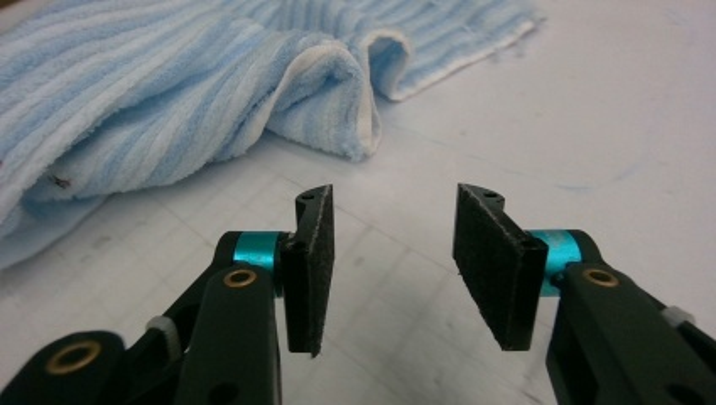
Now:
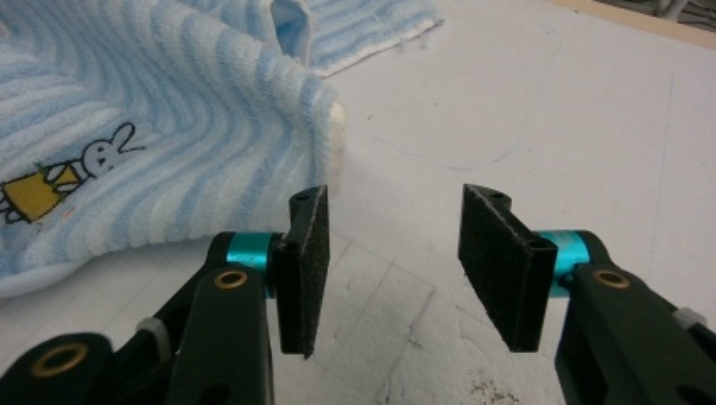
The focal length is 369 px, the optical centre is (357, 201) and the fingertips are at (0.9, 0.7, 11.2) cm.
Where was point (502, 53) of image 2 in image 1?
[618, 52]
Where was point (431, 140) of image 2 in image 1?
[537, 156]
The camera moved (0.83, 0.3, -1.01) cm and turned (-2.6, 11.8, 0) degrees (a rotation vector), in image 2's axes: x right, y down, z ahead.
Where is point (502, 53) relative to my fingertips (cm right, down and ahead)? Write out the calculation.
Same point in image 1: (618, 52)
Lens distortion: small, but the shift is too small to rely on once the turn is undone
Estimated depth: about 24.3 cm
Right of the camera: about 9.6 cm
Down from the camera: about -9.9 cm
From the fingertips = (right, down, depth) - fingertips = (9.6, -9.9, 24.3) - (0.9, 0.7, 11.2) = (8.7, -10.6, 13.1) cm
Would the fingertips close on that exact spot? no
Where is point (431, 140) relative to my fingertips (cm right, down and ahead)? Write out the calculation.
Same point in image 1: (537, 156)
Lens distortion: small
Without the rotation = (537, 156) rotated by (2.6, -11.8, 0) degrees = (451, 143)
Parallax in x = 451 - 431 = 20 px
Pixels from centre = 451 - 357 = 94 px
Depth = (focal length * move right - pixels from centre * move ahead) / parallax = (369 * 0.83 - 94 * (-1.01)) / 20 = (306.27 - (-94.94)) / 20 = 401.21 / 20 = 20.1 cm
Right of the camera = (x - centre x) * depth / focal length = (431 - 357) * 20.1 / 369 = 4.0 cm
Down from the camera = (y - centre y) * depth / focal length = (140 - 201) * 20.1 / 369 = -3.3 cm
From the fingertips = (right, down, depth) - fingertips = (4.0, -3.3, 20.1) - (0.9, 0.7, 11.2) = (3.1, -4.0, 8.9) cm
Would the fingertips close on that exact spot? no
